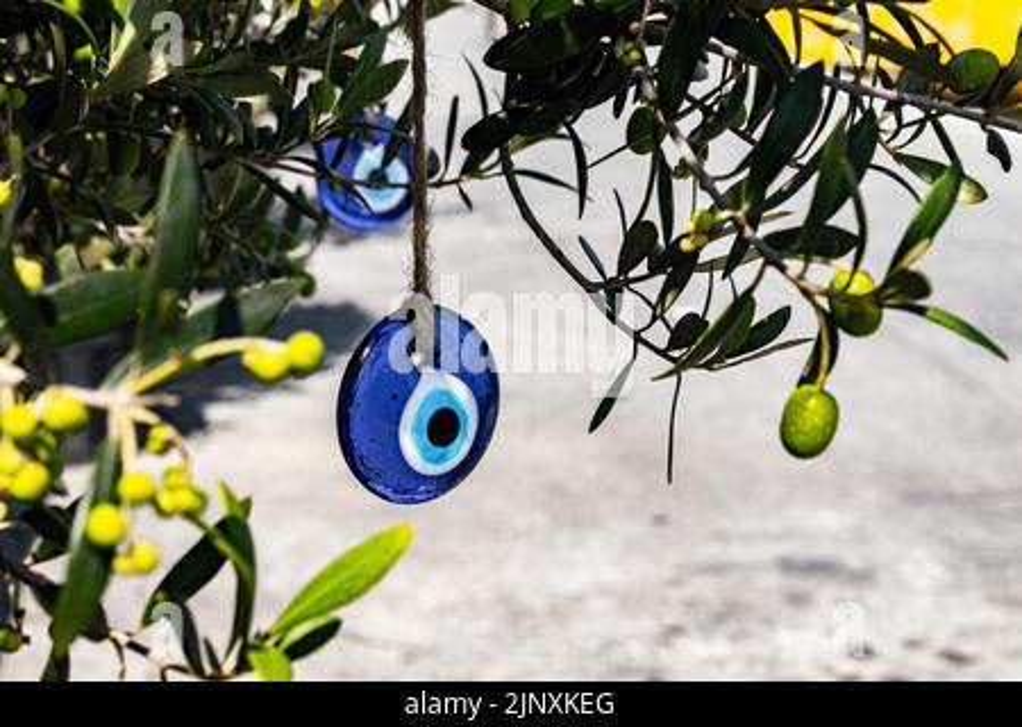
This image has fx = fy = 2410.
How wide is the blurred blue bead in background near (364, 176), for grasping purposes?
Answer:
about 6.2 cm
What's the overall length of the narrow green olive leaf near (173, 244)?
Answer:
about 5.4 cm
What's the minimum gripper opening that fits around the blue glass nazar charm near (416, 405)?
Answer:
about 6.1 cm
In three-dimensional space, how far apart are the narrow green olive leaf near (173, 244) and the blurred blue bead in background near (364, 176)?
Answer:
about 71.0 cm
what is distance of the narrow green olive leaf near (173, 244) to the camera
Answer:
about 60.6 cm
